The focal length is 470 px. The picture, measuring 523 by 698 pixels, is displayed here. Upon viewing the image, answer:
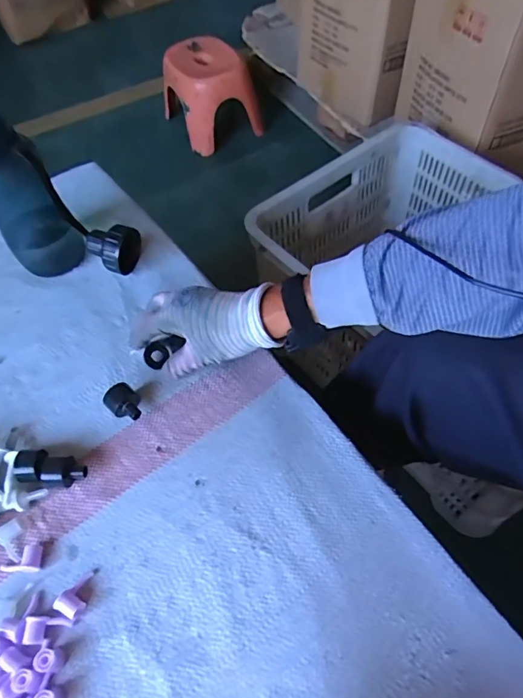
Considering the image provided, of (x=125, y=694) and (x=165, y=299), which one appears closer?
(x=125, y=694)

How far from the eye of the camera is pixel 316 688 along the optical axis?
0.338 m

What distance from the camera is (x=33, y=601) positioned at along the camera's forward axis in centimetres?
39.0

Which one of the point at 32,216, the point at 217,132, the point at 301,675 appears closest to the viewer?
the point at 301,675

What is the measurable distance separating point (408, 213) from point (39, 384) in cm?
87.2

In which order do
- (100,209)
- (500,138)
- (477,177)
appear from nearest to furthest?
(100,209)
(477,177)
(500,138)

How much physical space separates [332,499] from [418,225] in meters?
0.245

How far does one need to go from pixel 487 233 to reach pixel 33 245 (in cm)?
49.7

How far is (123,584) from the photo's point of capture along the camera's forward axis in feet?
1.291

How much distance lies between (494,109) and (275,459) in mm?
883

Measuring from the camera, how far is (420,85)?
3.475ft

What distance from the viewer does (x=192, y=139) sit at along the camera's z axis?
5.010 ft

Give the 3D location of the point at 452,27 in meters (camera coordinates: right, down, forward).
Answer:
(0.361, -0.602, 0.924)

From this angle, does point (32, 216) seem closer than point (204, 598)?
No

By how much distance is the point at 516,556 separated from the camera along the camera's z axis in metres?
0.747

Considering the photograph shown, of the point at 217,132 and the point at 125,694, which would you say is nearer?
the point at 125,694

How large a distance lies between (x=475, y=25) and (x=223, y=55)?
92.3cm

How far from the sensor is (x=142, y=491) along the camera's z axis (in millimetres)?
438

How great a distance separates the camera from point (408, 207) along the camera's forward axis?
1.073 meters

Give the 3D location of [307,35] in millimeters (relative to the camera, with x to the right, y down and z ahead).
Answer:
(122, -827, 1308)

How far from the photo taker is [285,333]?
1.416 feet

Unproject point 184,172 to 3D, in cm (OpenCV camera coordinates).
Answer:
(-24.3, -54.9, 152.8)

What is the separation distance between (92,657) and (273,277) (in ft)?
2.176
